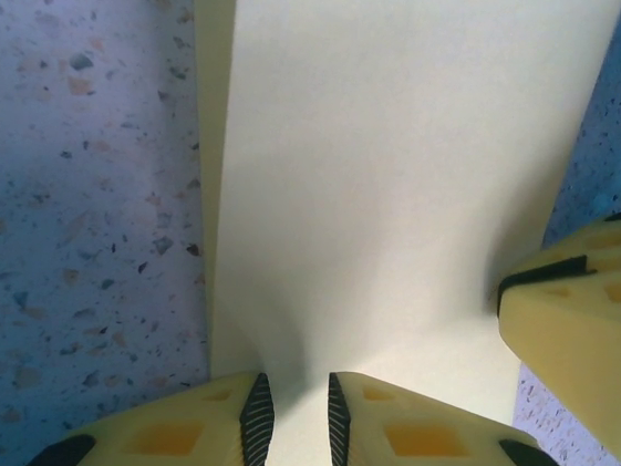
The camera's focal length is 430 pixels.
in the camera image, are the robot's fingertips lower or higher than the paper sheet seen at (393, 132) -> lower
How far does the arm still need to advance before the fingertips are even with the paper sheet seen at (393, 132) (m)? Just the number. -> 0.026
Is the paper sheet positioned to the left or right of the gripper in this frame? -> right
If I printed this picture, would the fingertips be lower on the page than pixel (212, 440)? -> no
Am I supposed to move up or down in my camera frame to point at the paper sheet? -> up
